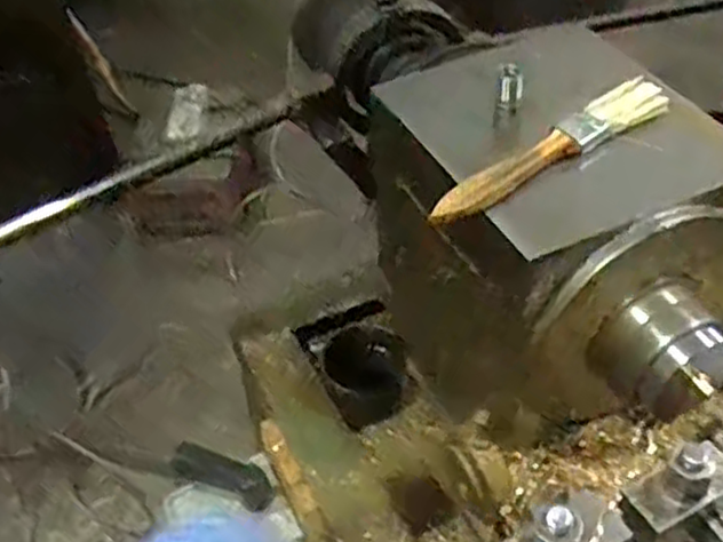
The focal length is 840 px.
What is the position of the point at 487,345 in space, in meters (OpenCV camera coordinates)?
(0.073, 0.044, 0.486)

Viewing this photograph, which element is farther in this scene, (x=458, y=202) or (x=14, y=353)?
(x=14, y=353)

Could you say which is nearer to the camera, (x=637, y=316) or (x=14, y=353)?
(x=637, y=316)

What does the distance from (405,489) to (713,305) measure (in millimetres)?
277

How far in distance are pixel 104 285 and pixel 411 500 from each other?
1.32 metres

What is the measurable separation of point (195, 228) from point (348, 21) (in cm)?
134.0

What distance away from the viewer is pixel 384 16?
610mm

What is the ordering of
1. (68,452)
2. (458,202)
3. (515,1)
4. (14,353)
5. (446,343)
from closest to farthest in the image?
(458,202), (446,343), (68,452), (14,353), (515,1)

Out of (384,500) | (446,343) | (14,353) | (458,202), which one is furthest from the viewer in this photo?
(14,353)

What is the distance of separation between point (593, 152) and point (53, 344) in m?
1.55

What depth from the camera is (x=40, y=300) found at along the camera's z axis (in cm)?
175.7

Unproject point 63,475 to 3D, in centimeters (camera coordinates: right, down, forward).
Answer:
(-55.0, 37.7, 156.7)

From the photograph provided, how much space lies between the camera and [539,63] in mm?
522

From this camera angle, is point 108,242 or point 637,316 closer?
point 637,316

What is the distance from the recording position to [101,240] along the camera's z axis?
5.874 feet

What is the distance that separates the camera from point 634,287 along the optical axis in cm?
43.6

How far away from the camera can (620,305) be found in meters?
0.44

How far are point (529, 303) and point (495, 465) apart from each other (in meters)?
0.14

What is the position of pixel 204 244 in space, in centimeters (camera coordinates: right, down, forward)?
(-35.9, -6.1, 192.9)

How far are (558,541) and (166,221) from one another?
1.61 metres

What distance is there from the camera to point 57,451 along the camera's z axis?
1555 millimetres

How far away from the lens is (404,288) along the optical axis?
575mm

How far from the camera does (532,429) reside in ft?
1.64
